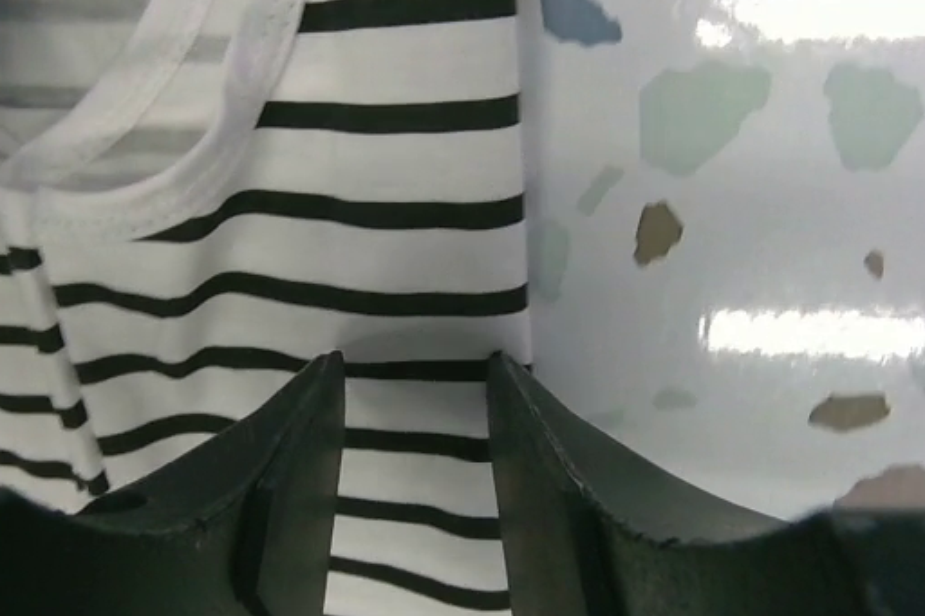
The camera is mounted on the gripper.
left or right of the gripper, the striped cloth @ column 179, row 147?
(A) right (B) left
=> B
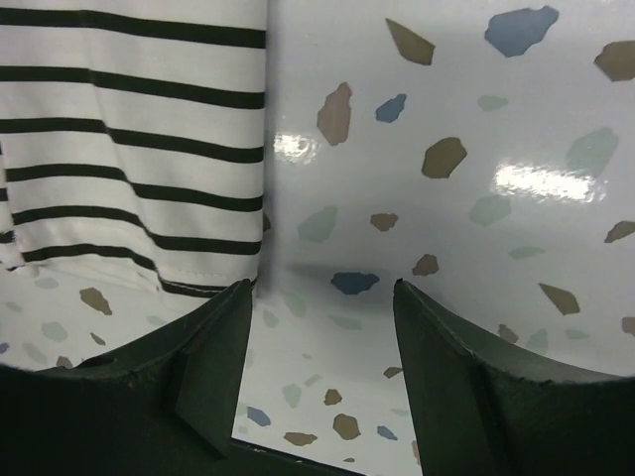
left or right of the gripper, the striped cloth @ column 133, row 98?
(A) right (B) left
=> B
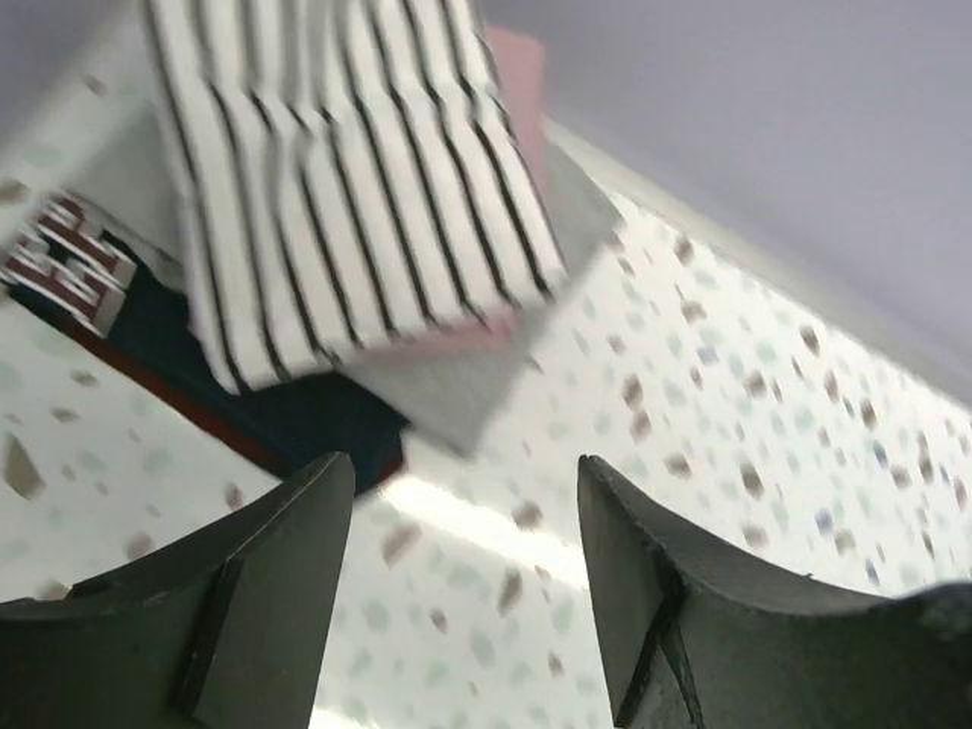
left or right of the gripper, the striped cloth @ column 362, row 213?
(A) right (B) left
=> B
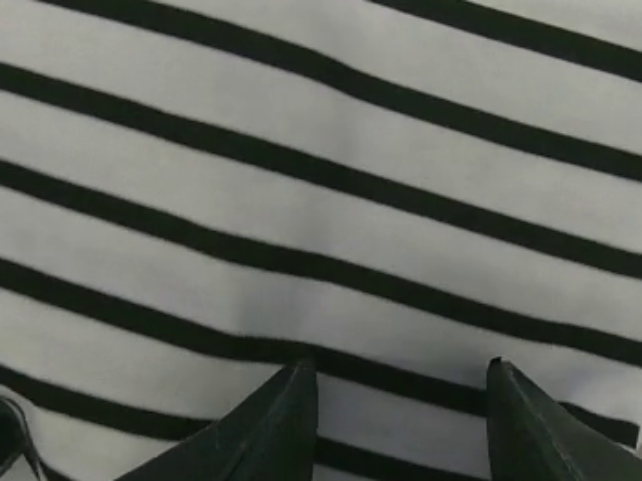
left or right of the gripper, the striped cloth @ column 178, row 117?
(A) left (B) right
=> A
